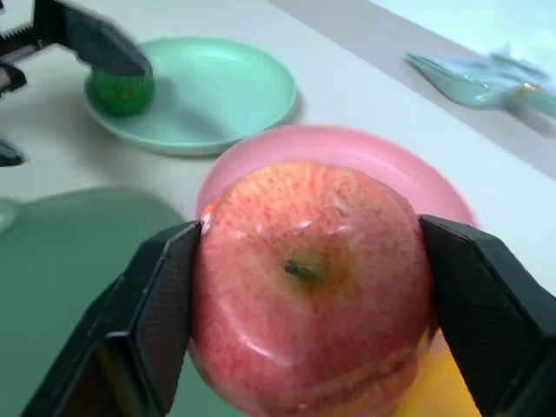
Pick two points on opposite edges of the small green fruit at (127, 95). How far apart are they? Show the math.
Real span ~ 5.5 cm
Edges: (85, 90), (151, 99)
Apparent span = sqrt((151 - 85)**2 + (99 - 90)**2) = 67 px
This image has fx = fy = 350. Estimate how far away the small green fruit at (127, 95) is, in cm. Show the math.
Depth = focal length * real span / apparent span = 350 * 5.5 / 67 = 28.7 cm
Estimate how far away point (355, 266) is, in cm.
8.1
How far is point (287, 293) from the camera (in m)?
0.079
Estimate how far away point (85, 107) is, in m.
0.315
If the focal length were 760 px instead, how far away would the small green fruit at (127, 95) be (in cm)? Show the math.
Depth = focal length * real span / apparent span = 760 * 5.5 / 67 = 62.4 cm
